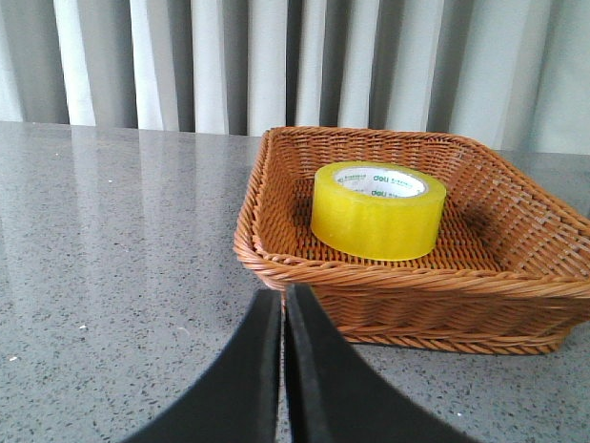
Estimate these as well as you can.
Seen from the camera, of the spot at pixel (476, 371) and the tape at (377, 210) the further one is the tape at (377, 210).
Judging by eye, the spot at pixel (132, 9) is 26.8 in from the camera.
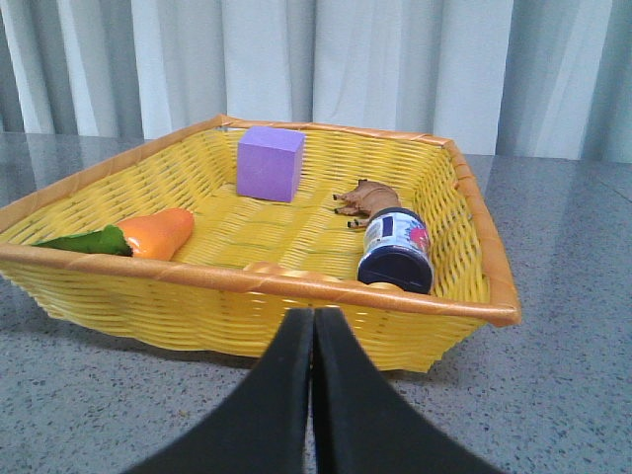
Seen from the camera, of the spot at pixel (491, 378) and the yellow basket at (197, 301) the further one is the spot at pixel (491, 378).
Judging by eye, the spot at pixel (500, 49) is 26.0 in from the camera.
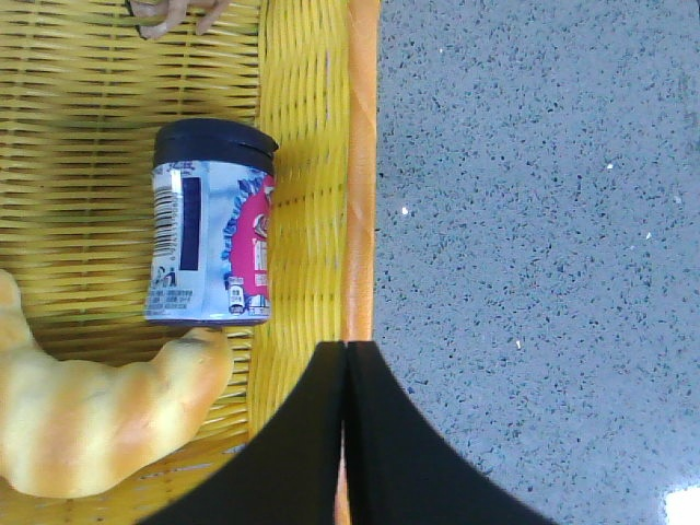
Seen from the camera, of the jar at (210, 234) and the spot at pixel (420, 474) the further one is the jar at (210, 234).
Judging by eye, the spot at pixel (562, 439) is 11.3 in from the camera.
